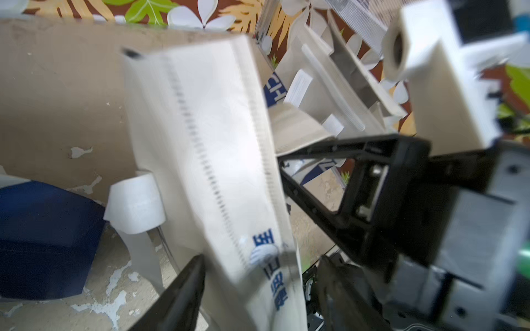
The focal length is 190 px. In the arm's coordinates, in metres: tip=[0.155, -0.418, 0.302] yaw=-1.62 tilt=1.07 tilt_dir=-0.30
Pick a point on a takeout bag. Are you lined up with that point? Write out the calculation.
Takeout bag: at (218, 143)
Going straight down, the gripper lands at: (263, 267)
Offset right in the picture ≈ -0.036 m
Offset up in the picture ≈ 0.036 m
Picture right, in the arm's axes = (cos(yaw), sin(yaw)) = (cos(-1.62), sin(-1.62)) = (-0.049, -0.999)
Picture up, in the arm's axes = (-sin(yaw), cos(yaw)) = (0.999, -0.049)
Move = offset right × picture right + offset up × picture up = -0.036 × (-0.049, -0.999) + 0.036 × (0.999, -0.049) = (0.038, 0.034) m
New position = tip + move = (0.155, -0.418) + (0.038, 0.034) = (0.193, -0.384) m
Distance to move = √(0.038² + 0.034²) = 0.051 m
Lined up (within 0.02 m)? 0.051 ≥ 0.02, so no
